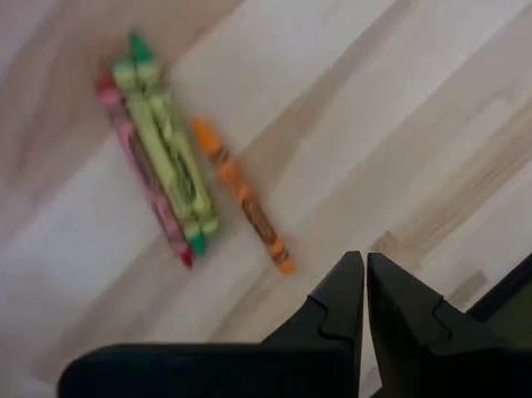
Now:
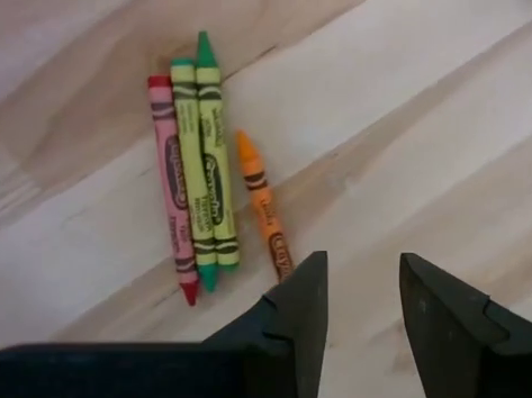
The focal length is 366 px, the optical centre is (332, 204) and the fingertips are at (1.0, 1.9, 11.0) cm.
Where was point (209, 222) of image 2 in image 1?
[186, 199]
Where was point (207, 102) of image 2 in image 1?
[155, 97]
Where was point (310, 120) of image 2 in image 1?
[254, 91]
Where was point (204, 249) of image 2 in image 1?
[187, 223]
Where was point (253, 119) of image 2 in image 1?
[201, 101]
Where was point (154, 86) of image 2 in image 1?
[102, 90]
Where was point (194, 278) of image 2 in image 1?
[185, 247]
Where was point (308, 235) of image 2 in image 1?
[276, 191]
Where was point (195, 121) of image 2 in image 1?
[149, 117]
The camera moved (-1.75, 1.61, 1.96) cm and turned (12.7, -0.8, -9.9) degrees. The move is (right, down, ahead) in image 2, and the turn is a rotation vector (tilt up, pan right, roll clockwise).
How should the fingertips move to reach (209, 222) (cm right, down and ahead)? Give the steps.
Same point in image 1: (186, 199)
Lens distortion: small
Corrected for the turn = (186, 199) rotated by (-12.7, 0.8, 9.9) degrees = (186, 255)
Shift in y = 255 − 222 = 33 px
Pixels from centre = 255 − 204 = 51 px
Depth = (focal length × move down − pixels from centre × move ahead) / shift = (366 × 1.61 − 51 × 1.96) / 33 = (589.26 − 99.96) / 33 = 489.3 / 33 = 14.8 cm
Right of the camera = (x − centre x) × depth / focal length = (209 − 332) × 14.8 / 366 = -5.0 cm
Down from the camera = (y − centre y) × depth / focal length = (222 − 204) × 14.8 / 366 = 0.7 cm
From the fingertips = (right, down, depth) − fingertips = (-5.0, 0.7, 14.8) − (1.0, 1.9, 11.0) = (-6.0, -1.2, 3.8) cm
Would the fingertips close on that exact spot? no
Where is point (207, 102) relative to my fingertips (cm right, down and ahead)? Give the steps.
Same point in image 1: (155, 97)
Lens distortion: small
Corrected for the turn = (155, 97) rotated by (-12.7, 0.8, 9.9) degrees = (182, 155)
Shift in y = 155 − 102 = 53 px
Pixels from centre = 155 − 204 = -49 px
Depth = (focal length × move down − pixels from centre × move ahead) / shift = (366 × 1.61 − (-49) × 1.96) / 53 = (589.26 − (-96.04)) / 53 = 685.3 / 53 = 12.9 cm
Right of the camera = (x − centre x) × depth / focal length = (207 − 332) × 12.9 / 366 = -4.4 cm
Down from the camera = (y − centre y) × depth / focal length = (102 − 204) × 12.9 / 366 = -3.6 cm
From the fingertips = (right, down, depth) − fingertips = (-4.4, -3.6, 12.9) − (1.0, 1.9, 11.0) = (-5.4, -5.5, 1.9) cm
Would the fingertips close on that exact spot? no
